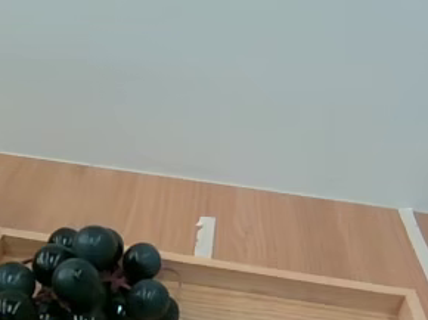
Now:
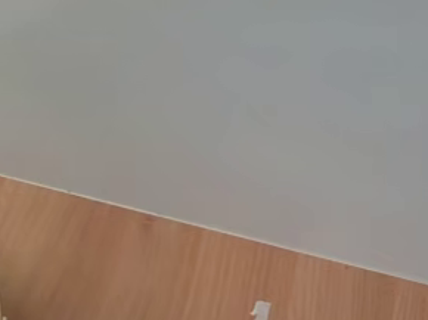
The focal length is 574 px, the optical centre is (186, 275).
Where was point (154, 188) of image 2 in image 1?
[85, 127]
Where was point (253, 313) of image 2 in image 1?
[198, 224]
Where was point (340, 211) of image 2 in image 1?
[270, 122]
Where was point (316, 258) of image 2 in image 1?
[253, 190]
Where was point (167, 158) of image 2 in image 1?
[98, 84]
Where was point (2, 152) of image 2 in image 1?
out of view
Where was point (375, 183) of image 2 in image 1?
[299, 79]
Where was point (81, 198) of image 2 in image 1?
[9, 155]
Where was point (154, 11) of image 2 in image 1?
out of view
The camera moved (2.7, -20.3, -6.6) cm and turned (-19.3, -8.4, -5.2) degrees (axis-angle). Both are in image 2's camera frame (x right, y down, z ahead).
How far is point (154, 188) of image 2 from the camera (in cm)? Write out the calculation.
In image 1: (85, 127)
Lens distortion: small
Without the rotation = (85, 127) rotated by (19.3, 8.4, 5.2) degrees = (187, -111)
Parallax in y = -111 - 188 = -299 px
Pixels from centre = -111 - 275 = -386 px
Depth = (focal length * move down - pixels from centre * move ahead) / parallax = (574 * (-20.3) - (-386) * (-6.6)) / (-299) = (-11652.2 - 2547.6) / (-299) = -14199.8 / (-299) = 47.5 cm
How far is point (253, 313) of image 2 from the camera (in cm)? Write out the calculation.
In image 1: (198, 224)
Lens distortion: small
Without the rotation = (198, 224) rotated by (19.3, 8.4, 5.2) degrees = (304, 18)
Parallax in y = 18 - 313 = -295 px
Pixels from centre = 18 - 275 = -257 px
Depth = (focal length * move down - pixels from centre * move ahead) / parallax = (574 * (-20.3) - (-257) * (-6.6)) / (-295) = (-11652.2 - 1696.2) / (-295) = -13348.4 / (-295) = 45.2 cm
